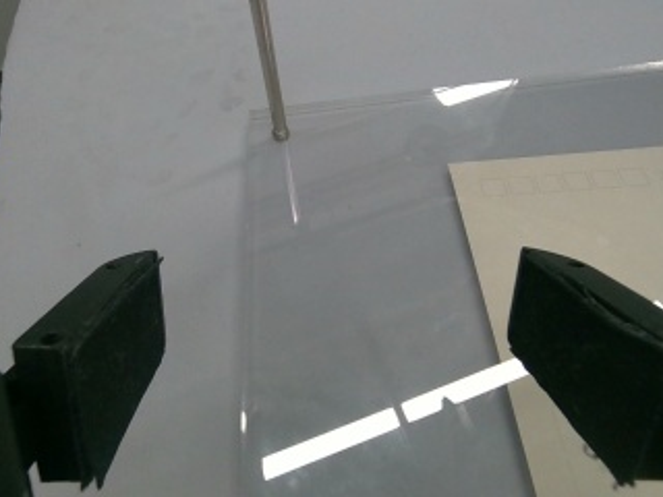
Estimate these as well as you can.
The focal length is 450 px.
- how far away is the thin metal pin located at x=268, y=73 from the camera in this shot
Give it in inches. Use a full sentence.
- In camera coordinates, the thin metal pin located at x=268, y=73 has a depth of 6.9 inches.
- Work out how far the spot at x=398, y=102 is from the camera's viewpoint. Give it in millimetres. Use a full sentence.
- The spot at x=398, y=102 has a depth from the camera of 214 millimetres.
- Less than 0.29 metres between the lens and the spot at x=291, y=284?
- yes
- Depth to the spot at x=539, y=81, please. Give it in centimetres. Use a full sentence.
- The spot at x=539, y=81 has a depth from the camera of 21.6 centimetres.
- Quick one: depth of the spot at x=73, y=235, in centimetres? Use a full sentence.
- Relative to the camera, the spot at x=73, y=235 sits at a depth of 18.0 centimetres.
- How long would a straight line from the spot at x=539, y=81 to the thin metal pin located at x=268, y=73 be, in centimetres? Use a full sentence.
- distance from the spot at x=539, y=81 to the thin metal pin located at x=268, y=73 is roughly 12.7 centimetres
